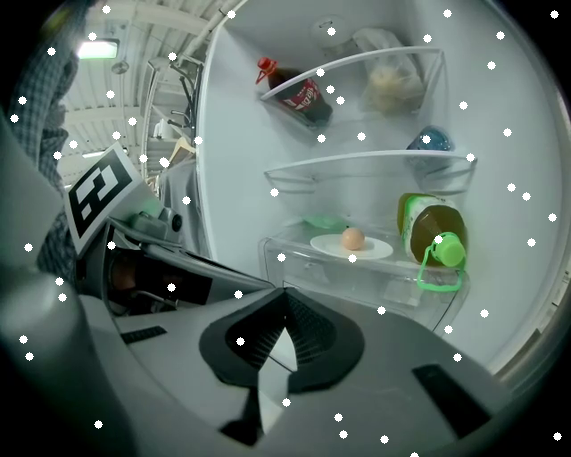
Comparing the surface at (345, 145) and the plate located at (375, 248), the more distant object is the surface at (345, 145).
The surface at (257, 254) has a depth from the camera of 32.2 centimetres.
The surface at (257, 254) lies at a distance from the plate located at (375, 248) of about 26.3 centimetres.
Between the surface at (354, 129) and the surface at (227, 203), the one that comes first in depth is the surface at (227, 203).
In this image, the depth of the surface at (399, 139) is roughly 30.9 centimetres.
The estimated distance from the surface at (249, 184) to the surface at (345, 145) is 37.5 centimetres.
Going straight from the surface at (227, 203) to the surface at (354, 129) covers 47.9 centimetres.
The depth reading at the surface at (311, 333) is 7.2 centimetres.
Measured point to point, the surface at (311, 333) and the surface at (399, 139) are 53.7 centimetres apart.
